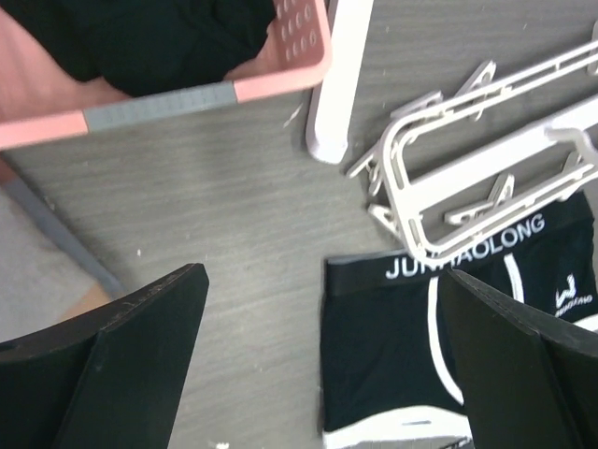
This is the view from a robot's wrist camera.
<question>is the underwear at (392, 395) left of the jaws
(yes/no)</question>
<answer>No</answer>
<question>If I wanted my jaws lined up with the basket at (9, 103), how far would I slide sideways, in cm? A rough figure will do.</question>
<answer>Left: 19cm</answer>
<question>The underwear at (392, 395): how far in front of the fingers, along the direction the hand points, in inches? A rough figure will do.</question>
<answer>2in</answer>
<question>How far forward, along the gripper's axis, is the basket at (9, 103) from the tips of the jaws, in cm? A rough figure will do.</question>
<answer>13cm</answer>
